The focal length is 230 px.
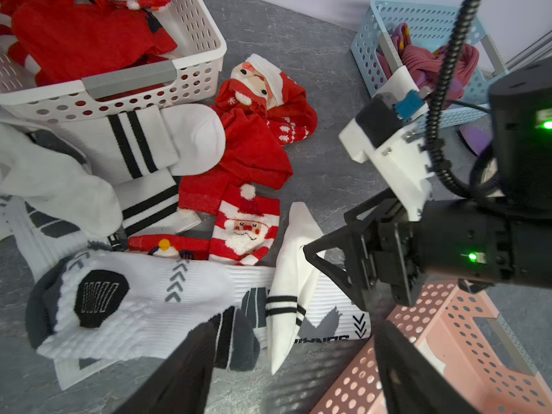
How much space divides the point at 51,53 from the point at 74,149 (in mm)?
89

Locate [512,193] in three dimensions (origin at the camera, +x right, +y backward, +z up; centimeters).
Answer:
(11.6, -10.7, 0.6)

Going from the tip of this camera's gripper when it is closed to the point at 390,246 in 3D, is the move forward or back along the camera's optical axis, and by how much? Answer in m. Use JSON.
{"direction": "forward", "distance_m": 0.062}

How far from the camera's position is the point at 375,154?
146mm

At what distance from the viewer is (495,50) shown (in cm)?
43.6

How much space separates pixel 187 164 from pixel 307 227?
0.160m

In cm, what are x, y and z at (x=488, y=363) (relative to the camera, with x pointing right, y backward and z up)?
(29.9, -31.1, -20.6)

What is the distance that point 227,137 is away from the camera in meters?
0.292

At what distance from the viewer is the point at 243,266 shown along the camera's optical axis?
0.885 ft

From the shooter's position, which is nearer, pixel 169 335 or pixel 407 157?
pixel 407 157

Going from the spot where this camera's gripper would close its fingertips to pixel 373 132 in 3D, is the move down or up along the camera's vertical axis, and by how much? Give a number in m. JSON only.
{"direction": "up", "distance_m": 0.094}

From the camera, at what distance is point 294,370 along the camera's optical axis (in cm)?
28.0

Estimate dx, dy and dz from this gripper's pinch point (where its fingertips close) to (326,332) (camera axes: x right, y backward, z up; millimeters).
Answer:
(59, -200, -100)

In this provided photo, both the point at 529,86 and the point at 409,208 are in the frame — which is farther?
the point at 409,208

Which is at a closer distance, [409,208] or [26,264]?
[409,208]

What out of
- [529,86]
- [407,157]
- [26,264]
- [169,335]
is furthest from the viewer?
[26,264]

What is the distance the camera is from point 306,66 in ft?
1.308

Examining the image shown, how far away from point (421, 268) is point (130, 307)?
0.239 meters

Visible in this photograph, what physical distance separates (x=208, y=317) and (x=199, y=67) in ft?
0.830

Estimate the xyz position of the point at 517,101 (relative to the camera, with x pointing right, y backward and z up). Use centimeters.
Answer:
(9.6, -8.6, 3.9)

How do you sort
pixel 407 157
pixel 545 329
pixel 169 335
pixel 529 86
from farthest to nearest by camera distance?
pixel 545 329
pixel 169 335
pixel 407 157
pixel 529 86

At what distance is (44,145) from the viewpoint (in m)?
0.224

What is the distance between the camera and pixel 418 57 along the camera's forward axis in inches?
14.54

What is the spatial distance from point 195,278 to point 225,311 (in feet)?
0.142

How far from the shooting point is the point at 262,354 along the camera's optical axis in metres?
0.275

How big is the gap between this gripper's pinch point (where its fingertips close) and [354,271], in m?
0.089

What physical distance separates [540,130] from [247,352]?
247 mm
